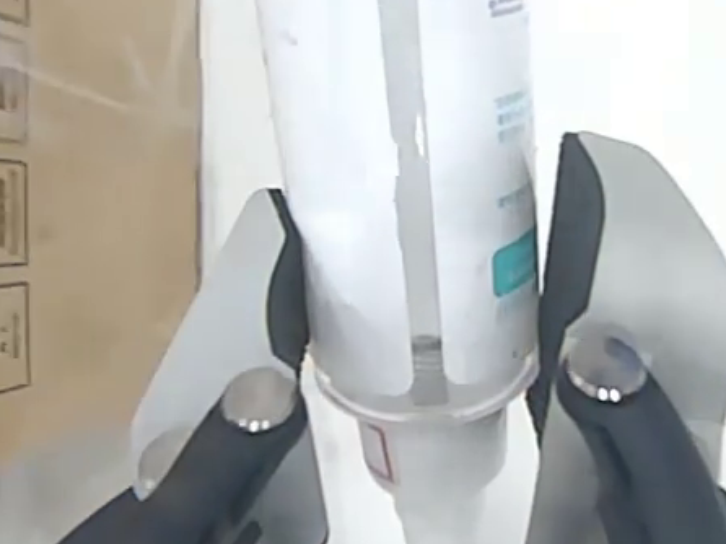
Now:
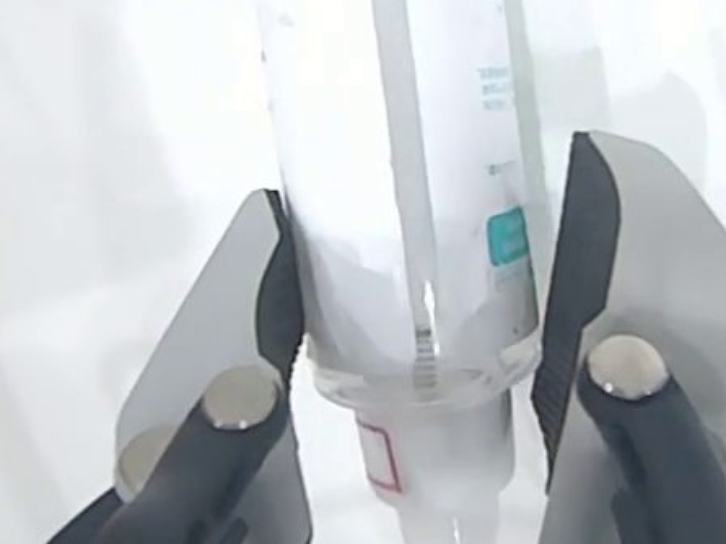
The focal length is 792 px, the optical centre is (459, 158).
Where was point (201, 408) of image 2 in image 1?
on the gripper
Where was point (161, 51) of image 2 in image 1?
hidden
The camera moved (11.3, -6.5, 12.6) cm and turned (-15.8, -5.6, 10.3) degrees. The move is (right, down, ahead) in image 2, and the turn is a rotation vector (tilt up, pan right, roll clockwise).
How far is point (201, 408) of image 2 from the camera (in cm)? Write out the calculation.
In image 1: it moves with the camera, so can't triangulate
Depth by eye ≈ 8.4 cm
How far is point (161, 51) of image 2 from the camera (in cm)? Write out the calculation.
In image 1: hidden, so can't triangulate
Depth by eye ≈ 17.4 cm
